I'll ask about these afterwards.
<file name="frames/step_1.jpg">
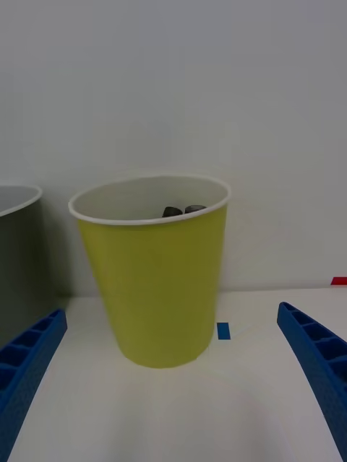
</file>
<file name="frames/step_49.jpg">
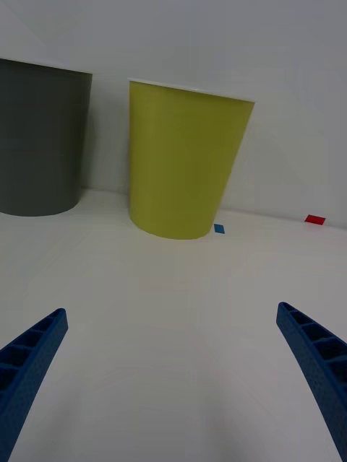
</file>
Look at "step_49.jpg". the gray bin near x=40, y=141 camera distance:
41.7 cm
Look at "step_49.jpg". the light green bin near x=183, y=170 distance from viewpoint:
41.6 cm
